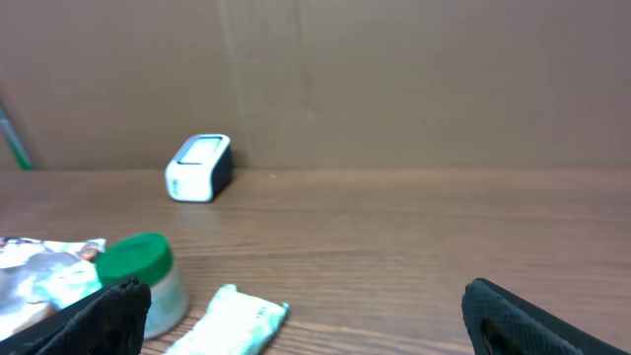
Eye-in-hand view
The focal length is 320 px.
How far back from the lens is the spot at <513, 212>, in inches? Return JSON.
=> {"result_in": 17.4}
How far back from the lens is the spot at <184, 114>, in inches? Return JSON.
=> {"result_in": 27.0}
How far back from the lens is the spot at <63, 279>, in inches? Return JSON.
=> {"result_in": 13.4}
